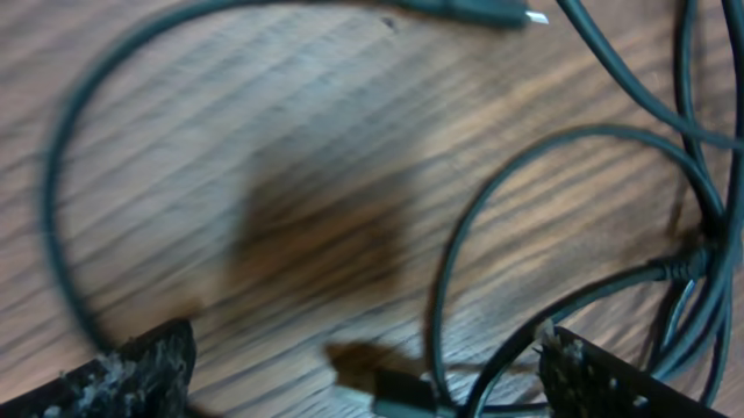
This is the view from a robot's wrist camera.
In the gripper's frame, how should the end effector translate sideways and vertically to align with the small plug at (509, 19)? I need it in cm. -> It's 4.2 centimeters to the right and 7.4 centimeters up.
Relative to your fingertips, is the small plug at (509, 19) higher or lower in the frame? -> In the frame, the small plug at (509, 19) appears higher than the fingertips.
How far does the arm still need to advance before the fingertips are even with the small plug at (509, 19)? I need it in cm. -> Around 5.5 centimeters forward.
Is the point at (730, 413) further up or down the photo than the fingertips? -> The point at (730, 413) is further down in the photo.
